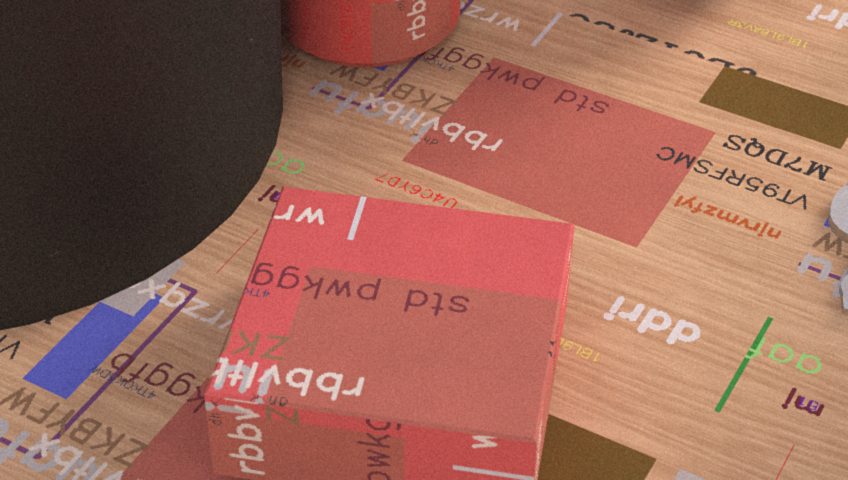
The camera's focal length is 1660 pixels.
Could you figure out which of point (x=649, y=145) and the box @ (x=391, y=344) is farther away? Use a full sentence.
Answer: Of point (x=649, y=145) and the box @ (x=391, y=344), the one farther from the camera is point (x=649, y=145).
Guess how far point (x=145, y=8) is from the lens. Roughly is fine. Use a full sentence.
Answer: The z-distance from the camera to point (x=145, y=8) is 40 centimetres.
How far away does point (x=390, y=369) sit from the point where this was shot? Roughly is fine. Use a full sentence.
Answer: Relative to the camera, point (x=390, y=369) sits at a depth of 39 centimetres.
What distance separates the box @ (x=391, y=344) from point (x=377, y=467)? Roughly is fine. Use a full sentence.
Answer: The straight-line distance between the box @ (x=391, y=344) and point (x=377, y=467) is 3 centimetres.
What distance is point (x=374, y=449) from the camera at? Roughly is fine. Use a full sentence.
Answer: The image puts point (x=374, y=449) at a depth of 39 centimetres.
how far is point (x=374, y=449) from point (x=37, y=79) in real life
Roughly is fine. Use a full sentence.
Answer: In the real scene, point (x=37, y=79) and point (x=374, y=449) are separated by 12 centimetres, point to point.
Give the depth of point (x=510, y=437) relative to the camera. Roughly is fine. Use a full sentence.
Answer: The depth of point (x=510, y=437) is 38 centimetres.
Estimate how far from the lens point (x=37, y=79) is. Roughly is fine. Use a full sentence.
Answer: From where the picture was taken, point (x=37, y=79) is about 39 centimetres away.
